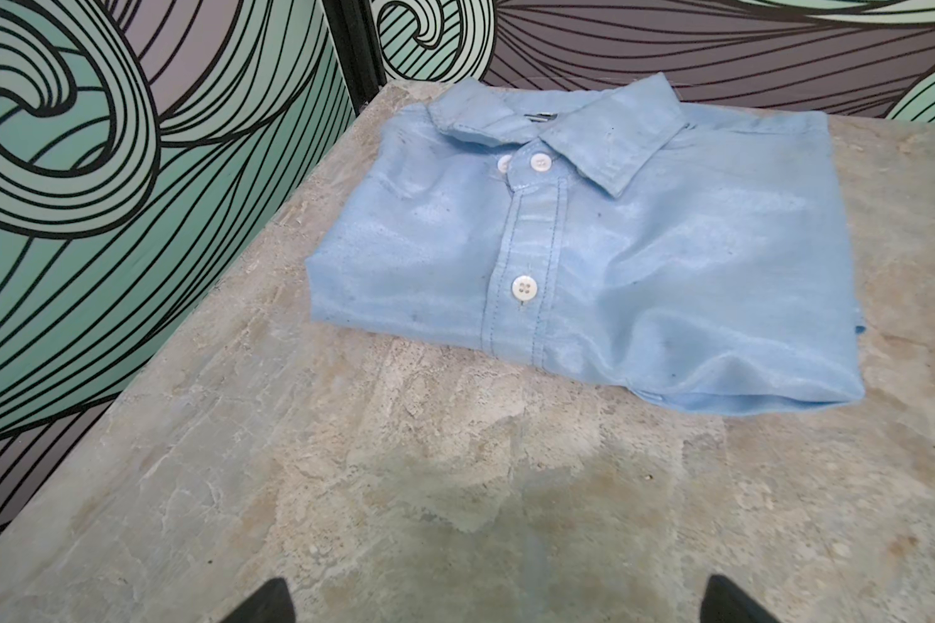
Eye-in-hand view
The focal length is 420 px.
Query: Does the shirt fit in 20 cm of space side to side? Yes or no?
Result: no
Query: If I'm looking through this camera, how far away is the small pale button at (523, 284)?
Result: 19.7 cm
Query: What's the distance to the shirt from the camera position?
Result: 20.6 cm
